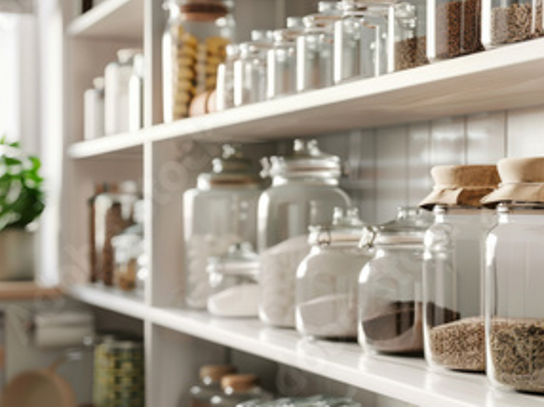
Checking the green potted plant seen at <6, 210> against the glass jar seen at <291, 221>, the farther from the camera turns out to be the green potted plant.
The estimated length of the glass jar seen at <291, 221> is 0.8 feet.
